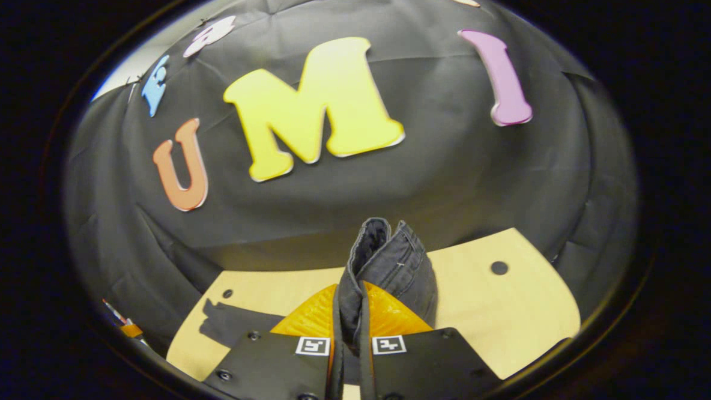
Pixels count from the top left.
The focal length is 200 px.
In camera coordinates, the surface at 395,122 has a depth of 36 cm.
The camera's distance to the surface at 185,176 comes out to 45 cm.
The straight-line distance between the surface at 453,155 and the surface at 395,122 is 15 cm.
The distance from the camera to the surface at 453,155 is 37 cm.
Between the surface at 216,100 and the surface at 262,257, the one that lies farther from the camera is the surface at 262,257.
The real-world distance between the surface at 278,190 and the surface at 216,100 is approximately 36 cm.
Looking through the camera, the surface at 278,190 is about 44 cm away.
